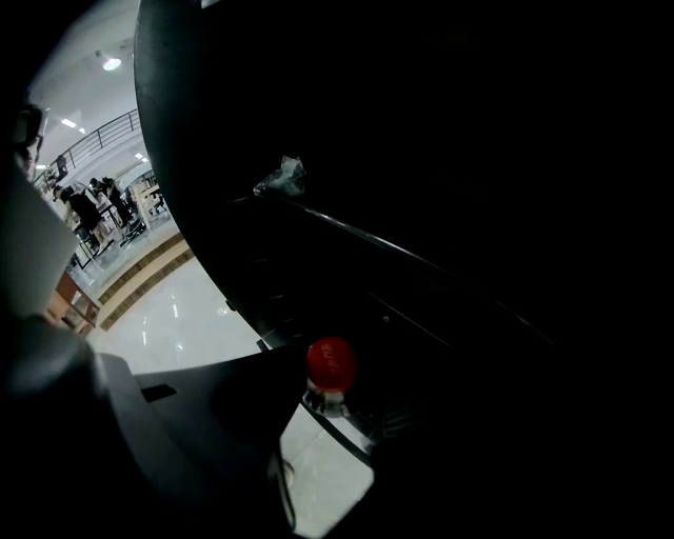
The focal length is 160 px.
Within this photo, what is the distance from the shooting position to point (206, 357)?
62.6 cm

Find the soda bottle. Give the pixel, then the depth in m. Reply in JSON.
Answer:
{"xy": [330, 365], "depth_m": 0.090}

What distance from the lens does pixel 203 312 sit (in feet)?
2.699

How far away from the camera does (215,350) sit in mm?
659

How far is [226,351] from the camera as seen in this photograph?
66.2cm

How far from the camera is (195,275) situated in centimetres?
107.2

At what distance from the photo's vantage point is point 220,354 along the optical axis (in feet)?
2.125
